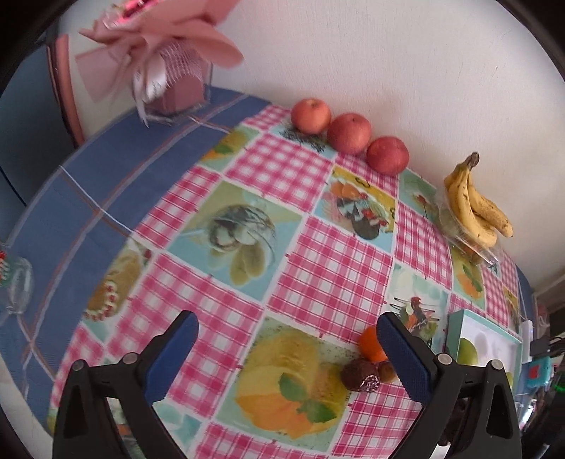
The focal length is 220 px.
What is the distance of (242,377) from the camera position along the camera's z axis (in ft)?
0.54

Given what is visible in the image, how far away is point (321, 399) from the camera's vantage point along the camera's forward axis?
0.551ft

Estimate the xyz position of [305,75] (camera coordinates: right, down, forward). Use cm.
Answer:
(3.8, -33.7, 32.1)

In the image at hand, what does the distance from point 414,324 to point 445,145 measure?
34.8cm

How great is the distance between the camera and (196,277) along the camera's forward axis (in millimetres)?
197

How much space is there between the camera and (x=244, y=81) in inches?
14.35

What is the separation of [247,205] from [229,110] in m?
0.24

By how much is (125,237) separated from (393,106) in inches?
18.50

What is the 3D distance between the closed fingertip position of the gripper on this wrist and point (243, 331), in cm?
7.8

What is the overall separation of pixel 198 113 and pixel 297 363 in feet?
1.38

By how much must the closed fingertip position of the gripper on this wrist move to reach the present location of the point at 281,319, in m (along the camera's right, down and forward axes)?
(-0.004, 0.032, 0.067)

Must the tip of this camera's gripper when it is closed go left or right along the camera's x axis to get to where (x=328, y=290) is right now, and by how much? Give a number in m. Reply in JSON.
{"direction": "right", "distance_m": 0.044}

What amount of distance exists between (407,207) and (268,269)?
260mm

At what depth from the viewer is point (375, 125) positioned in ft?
1.15

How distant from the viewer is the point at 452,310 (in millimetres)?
241

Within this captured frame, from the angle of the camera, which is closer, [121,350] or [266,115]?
[121,350]

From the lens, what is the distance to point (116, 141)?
0.845 ft

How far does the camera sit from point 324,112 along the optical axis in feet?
1.02

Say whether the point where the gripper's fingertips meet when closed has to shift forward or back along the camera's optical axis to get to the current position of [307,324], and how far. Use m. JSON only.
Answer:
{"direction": "forward", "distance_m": 0.070}

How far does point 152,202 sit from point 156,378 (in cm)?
22.4

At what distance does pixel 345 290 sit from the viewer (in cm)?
22.6

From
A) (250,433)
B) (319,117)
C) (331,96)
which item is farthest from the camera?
(331,96)

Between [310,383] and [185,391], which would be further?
[310,383]

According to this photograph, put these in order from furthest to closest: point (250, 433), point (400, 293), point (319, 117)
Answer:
1. point (319, 117)
2. point (400, 293)
3. point (250, 433)

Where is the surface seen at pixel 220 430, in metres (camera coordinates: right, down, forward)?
(-0.058, 0.161, 0.136)

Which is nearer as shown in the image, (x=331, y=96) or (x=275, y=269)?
(x=275, y=269)

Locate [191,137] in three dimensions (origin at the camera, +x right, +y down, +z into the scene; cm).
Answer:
(-14.9, -17.5, 28.7)
